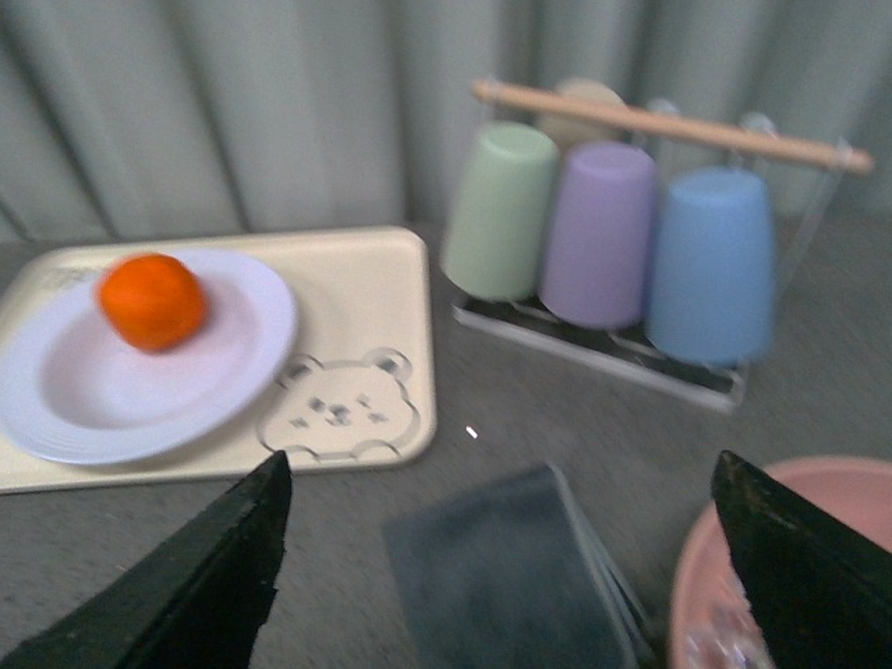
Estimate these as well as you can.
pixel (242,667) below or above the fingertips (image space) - below
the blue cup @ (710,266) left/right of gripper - right
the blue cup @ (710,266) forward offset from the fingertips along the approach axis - 0.231 m
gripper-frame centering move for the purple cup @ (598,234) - right 0.088 m, then down 0.048 m
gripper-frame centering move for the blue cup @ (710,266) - right 0.148 m, then down 0.056 m
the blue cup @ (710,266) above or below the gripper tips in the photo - above
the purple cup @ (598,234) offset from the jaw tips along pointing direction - 0.264 m
